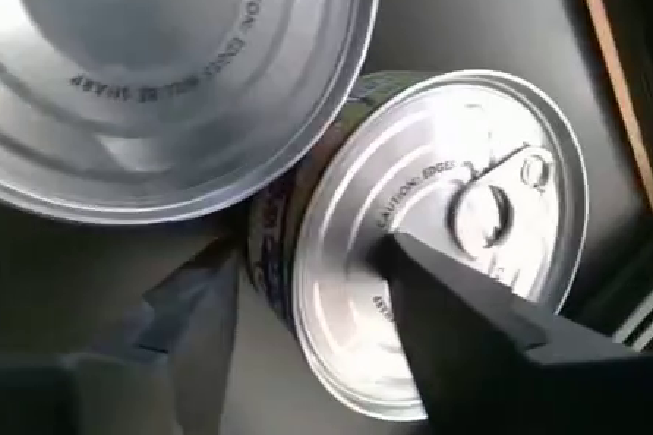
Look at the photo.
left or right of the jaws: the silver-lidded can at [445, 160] right
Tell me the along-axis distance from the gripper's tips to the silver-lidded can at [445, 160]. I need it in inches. 0.4 inches
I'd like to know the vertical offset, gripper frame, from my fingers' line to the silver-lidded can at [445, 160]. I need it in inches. 0.8 inches up
